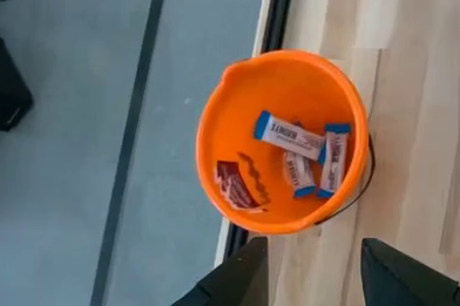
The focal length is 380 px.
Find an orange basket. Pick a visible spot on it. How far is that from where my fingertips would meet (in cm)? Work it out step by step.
Where the fingertips would meet: pixel (316, 254), depth: about 11.0 cm
Orange basket: pixel (290, 83), depth: about 38.9 cm
Forward = object depth - fingertip depth = 38.9 - 11.0 = 27.9 cm
Right of the fingertips: about -0.1 cm
Down from the fingertips: about -12.5 cm
Straight-line distance = sqrt(forward^2 + right^2 + down^2) = sqrt(27.9^2 + (-0.1)^2 + (-12.5)^2) = 30.6 cm
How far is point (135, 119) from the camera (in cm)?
170.2
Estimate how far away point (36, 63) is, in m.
2.01
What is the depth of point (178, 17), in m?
1.64
